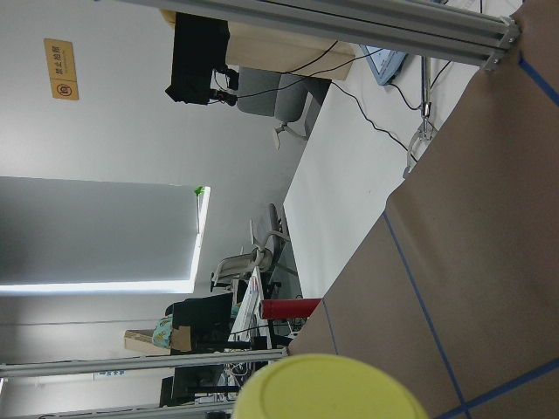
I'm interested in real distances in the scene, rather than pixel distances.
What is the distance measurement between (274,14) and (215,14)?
69 mm

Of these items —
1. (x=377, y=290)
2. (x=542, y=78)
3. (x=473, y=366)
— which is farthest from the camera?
(x=377, y=290)

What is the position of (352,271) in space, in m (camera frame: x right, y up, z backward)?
(0.179, -0.159, -1.005)

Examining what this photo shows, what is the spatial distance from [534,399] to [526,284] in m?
0.147

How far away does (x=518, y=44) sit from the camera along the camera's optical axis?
1.825 ft

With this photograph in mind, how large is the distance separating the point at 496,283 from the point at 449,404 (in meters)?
0.234

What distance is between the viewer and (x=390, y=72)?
1.011 meters

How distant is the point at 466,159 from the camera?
64.7 cm

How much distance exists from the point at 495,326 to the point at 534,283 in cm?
9.5

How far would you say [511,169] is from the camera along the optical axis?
56.5 cm

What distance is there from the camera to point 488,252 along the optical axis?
59.9cm

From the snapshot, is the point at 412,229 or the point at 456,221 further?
the point at 412,229

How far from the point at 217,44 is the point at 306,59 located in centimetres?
27.2

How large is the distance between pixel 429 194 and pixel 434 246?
0.312 ft

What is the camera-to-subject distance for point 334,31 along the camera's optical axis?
0.503 m

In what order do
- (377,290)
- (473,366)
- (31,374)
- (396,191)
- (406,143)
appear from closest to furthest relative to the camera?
(473,366) → (396,191) → (377,290) → (406,143) → (31,374)

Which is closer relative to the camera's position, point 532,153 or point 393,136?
point 532,153

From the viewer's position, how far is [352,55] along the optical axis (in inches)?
49.25

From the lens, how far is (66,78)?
2559 millimetres

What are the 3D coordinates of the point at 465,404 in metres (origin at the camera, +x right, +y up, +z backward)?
(0.290, -0.309, -0.633)

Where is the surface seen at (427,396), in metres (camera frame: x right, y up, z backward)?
(0.262, -0.337, -0.720)

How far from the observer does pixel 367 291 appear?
0.932 metres

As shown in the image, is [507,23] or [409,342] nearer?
[507,23]
